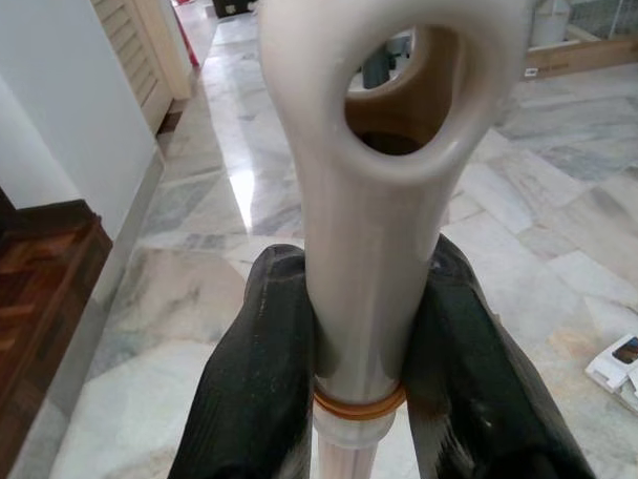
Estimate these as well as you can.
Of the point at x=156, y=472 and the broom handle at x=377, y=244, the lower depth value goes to the broom handle at x=377, y=244.
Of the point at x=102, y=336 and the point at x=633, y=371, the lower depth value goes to the point at x=633, y=371.
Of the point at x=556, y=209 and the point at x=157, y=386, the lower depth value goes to the point at x=157, y=386.
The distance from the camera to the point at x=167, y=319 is 44 in.
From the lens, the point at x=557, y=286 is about 39 in away.
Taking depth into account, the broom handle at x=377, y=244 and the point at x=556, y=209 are 52 in apart.
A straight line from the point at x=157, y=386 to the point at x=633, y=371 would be 38 in long.
